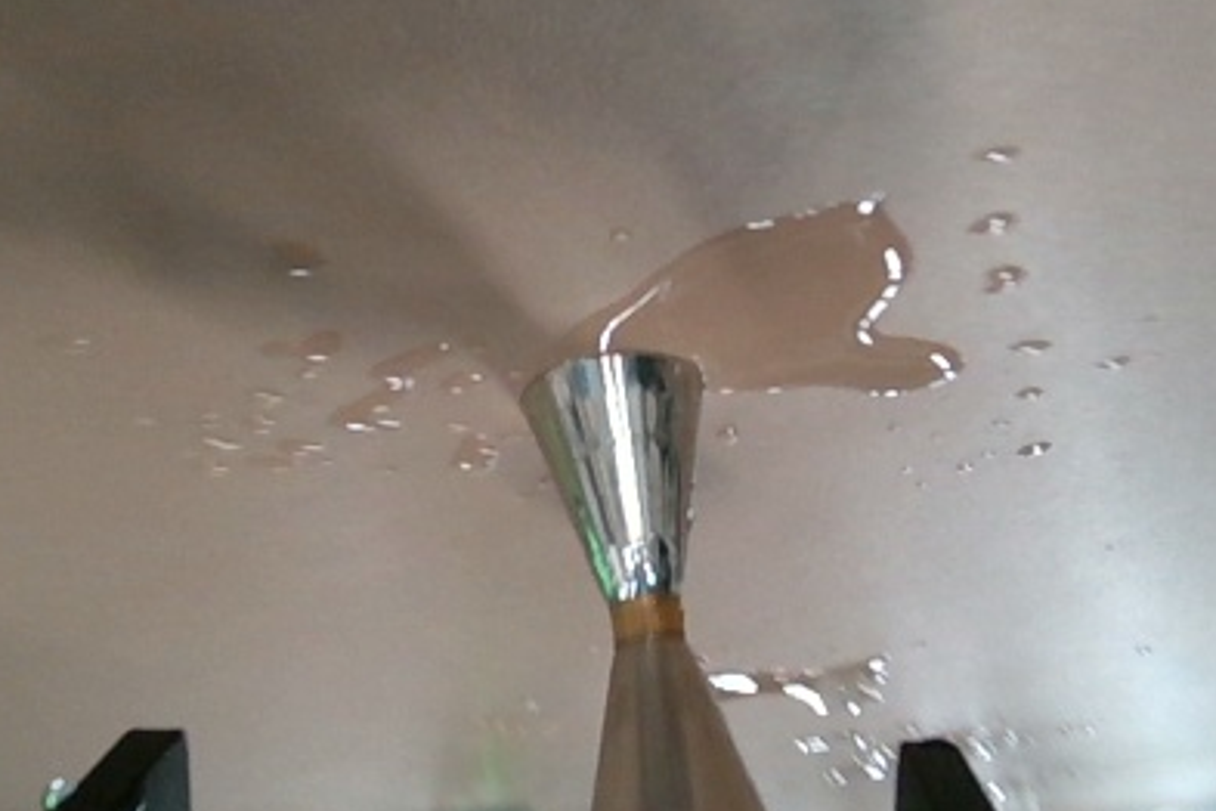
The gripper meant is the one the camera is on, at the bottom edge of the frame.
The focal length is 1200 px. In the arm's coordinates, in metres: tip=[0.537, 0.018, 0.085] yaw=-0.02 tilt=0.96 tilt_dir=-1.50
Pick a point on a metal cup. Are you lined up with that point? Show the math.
Metal cup: at (657, 741)
Going straight down, the gripper lands at: (476, 240)
Offset right in the picture ≈ 0.019 m
Offset up in the picture ≈ -0.062 m
Picture right, in the arm's axes = (cos(yaw), sin(yaw)) = (cos(-0.02), sin(-0.02)) = (1.000, -0.020)
Picture up, in the arm's axes = (-sin(yaw), cos(yaw)) = (0.020, 1.000)
Move = offset right × picture right + offset up × picture up = 0.019 × (1.000, -0.020) + (-0.062) × (0.020, 1.000) = (0.018, -0.062) m
Target = tip + move = (0.537, 0.018) + (0.018, -0.062) = (0.555, -0.044) m
Length of the move = √(0.018² + (-0.062)²) = 0.065 m
Lined up (within 0.02 m)? 0.065 ≥ 0.02, so no
